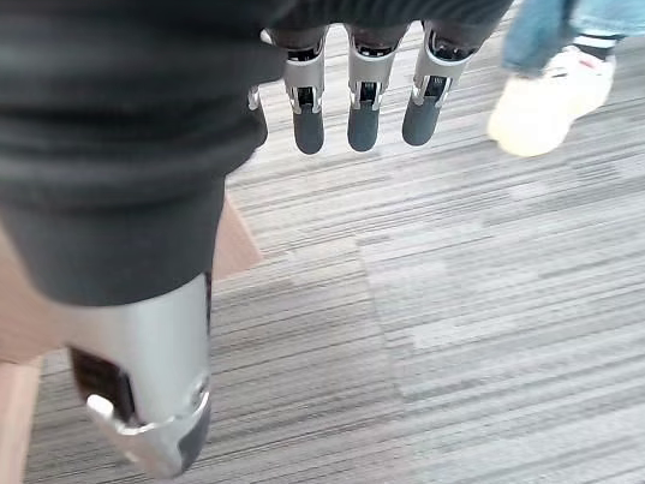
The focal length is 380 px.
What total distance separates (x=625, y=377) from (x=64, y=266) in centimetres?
68.0

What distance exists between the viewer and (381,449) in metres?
0.506

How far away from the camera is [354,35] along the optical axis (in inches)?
5.18

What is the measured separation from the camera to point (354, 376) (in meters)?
0.549

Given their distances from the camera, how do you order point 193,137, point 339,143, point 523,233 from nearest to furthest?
1. point 193,137
2. point 523,233
3. point 339,143

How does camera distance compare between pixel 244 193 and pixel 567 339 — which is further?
pixel 244 193

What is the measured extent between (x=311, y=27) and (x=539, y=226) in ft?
2.183

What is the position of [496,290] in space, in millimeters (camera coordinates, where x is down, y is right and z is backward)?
(73, 262, -603)

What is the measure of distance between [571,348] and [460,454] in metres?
0.217

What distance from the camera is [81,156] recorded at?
4.8 centimetres

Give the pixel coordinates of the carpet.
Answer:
(500, 339)

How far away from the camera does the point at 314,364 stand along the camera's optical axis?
0.558 meters

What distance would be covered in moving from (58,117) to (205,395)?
0.062m

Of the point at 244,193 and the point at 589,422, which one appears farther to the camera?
the point at 244,193

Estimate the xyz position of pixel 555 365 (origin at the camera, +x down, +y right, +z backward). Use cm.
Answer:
(17.0, 31.7, -55.0)

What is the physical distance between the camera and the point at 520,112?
61.8cm

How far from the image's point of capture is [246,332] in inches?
22.92

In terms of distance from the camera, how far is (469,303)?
23.41 inches
